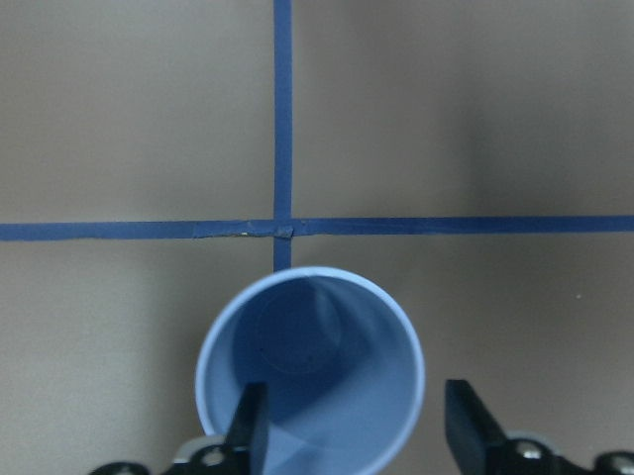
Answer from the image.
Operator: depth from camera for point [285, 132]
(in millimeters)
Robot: 309
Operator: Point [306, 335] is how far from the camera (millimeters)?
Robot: 291
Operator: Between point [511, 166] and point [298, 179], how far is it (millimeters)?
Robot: 149
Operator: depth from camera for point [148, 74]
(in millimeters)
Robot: 304
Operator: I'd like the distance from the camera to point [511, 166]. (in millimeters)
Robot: 321
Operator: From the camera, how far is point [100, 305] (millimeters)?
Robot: 296
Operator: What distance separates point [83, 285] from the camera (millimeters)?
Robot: 296
